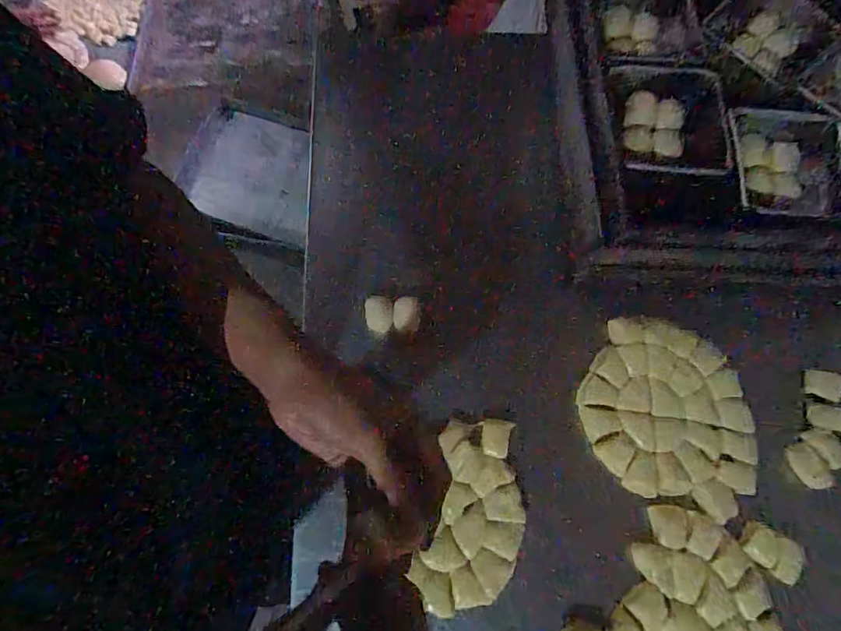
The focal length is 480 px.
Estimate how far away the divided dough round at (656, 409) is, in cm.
50.8
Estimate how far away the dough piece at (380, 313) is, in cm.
55.4
